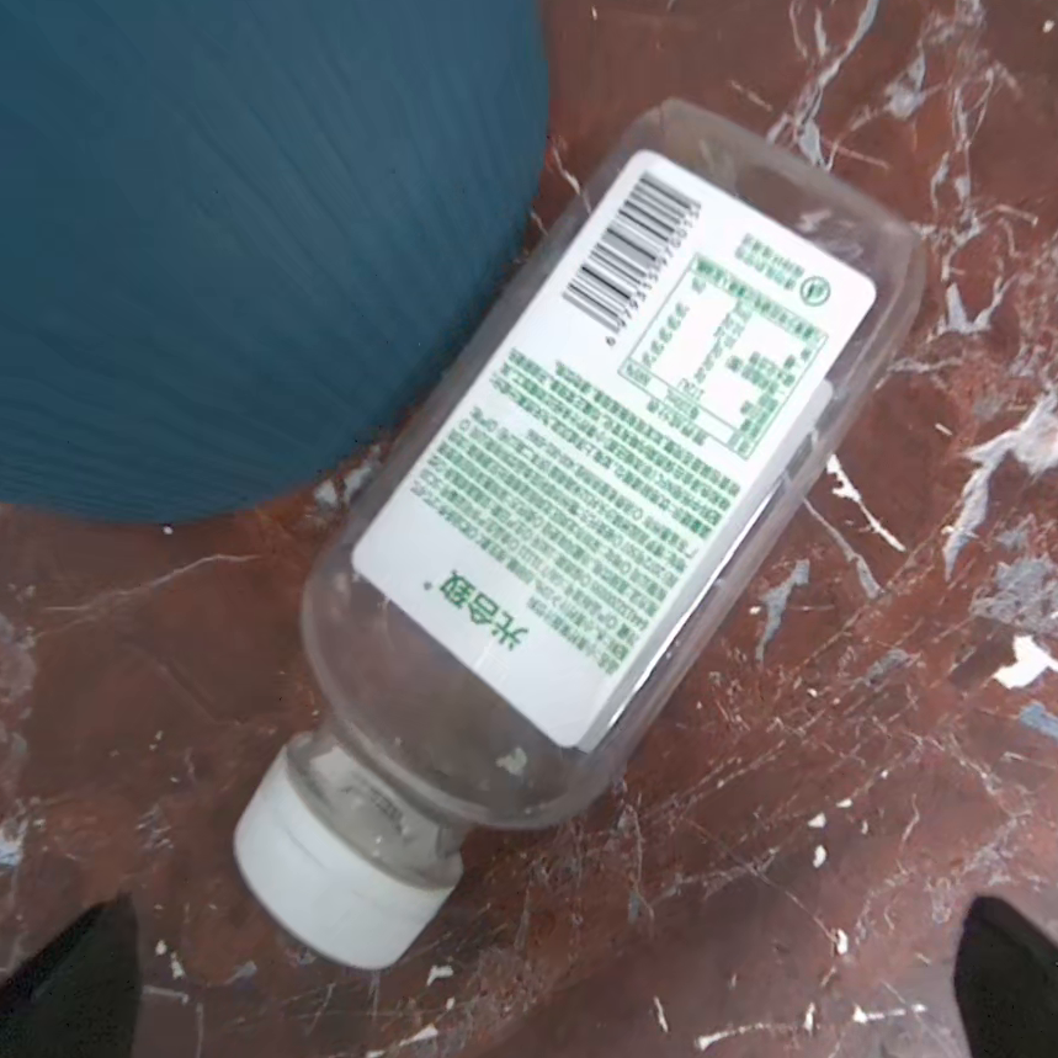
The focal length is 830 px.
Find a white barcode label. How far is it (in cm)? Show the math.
Location: (642, 234)
Opposite edges: (590, 315), (673, 187)
Size in the image = sqrt((673 - 590)^2 + (315 - 187)^2) = 153 px
Real size: about 2.7 cm
Depth = focal length * real size / size in the image = 830 * 2.7 / 153 = 14.6 cm
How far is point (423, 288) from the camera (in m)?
0.167
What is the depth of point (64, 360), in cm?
11.6
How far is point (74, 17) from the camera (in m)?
0.078
